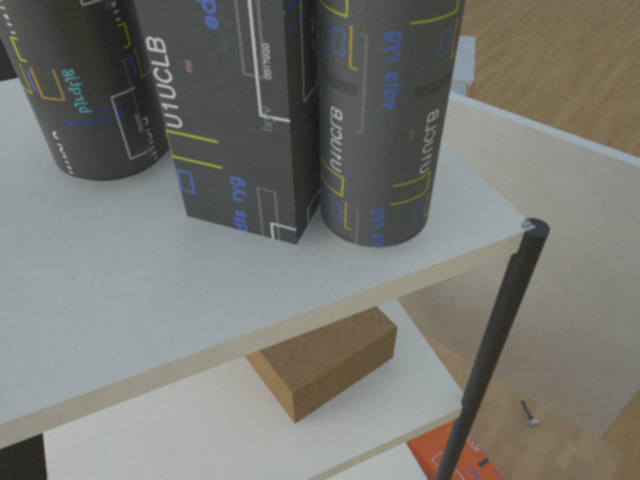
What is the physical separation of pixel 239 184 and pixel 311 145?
0.120 ft

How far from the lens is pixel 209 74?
212 mm

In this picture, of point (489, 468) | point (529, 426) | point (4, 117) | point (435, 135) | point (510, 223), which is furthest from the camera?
point (529, 426)

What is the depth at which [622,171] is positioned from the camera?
77.5 cm

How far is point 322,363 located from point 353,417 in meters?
0.050

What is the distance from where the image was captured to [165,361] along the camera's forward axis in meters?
0.218

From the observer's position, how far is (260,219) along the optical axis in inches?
10.18

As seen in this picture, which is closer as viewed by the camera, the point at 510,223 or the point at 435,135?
the point at 435,135

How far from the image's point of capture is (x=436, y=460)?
0.655m

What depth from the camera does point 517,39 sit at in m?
3.393

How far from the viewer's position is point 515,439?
74.9 centimetres

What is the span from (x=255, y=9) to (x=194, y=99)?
0.051 meters

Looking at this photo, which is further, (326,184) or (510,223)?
(510,223)

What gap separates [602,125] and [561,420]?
237.1 centimetres

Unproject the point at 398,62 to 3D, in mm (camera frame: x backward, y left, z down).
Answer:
(-190, -27, -61)

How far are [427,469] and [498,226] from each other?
1.579ft

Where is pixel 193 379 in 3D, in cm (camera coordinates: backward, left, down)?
(-40.9, 9.4, 10.4)

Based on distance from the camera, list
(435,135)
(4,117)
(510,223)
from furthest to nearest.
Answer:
(4,117) > (510,223) > (435,135)

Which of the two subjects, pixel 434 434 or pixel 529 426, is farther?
pixel 529 426

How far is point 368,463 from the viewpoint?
0.538 metres

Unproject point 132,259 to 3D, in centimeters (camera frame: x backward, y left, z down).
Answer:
(-25.7, 8.8, 0.9)

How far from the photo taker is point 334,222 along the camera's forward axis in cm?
25.6

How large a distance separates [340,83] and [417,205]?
0.069m
